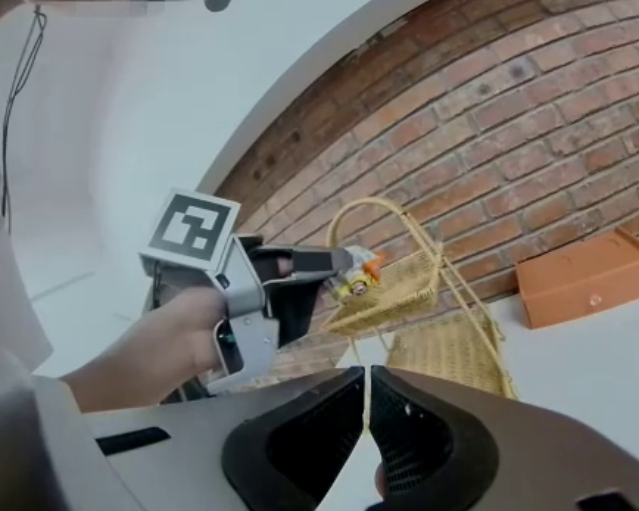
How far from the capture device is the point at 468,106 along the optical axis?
34.3 centimetres

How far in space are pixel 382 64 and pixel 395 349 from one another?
647 millimetres

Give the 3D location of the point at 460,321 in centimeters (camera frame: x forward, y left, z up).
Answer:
(37.7, -27.8, -13.5)

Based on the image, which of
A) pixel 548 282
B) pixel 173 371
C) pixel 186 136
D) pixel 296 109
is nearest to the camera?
pixel 173 371

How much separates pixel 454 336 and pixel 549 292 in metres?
0.200

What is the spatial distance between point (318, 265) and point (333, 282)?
3.2cm

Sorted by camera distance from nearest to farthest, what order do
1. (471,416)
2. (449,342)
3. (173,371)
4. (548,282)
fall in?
(471,416), (173,371), (548,282), (449,342)

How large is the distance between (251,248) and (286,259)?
0.033 meters

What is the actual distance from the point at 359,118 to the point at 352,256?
1.342ft

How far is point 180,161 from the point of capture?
2.268 feet

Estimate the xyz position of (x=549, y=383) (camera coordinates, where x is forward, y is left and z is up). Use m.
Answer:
(0.172, -0.300, -0.178)

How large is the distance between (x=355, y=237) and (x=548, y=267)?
1.487ft

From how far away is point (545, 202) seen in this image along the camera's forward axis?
306 mm

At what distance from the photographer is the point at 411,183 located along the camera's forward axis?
18.18 inches

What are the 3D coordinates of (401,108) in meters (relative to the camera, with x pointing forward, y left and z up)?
(0.421, -0.168, 0.332)

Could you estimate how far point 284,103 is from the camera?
20.09 inches

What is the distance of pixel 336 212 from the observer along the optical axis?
1.946ft

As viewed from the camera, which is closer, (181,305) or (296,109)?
(181,305)

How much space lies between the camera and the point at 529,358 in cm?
23.2

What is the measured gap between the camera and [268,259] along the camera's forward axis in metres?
0.201

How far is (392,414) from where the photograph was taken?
0.079m

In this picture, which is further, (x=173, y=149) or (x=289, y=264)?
(x=173, y=149)
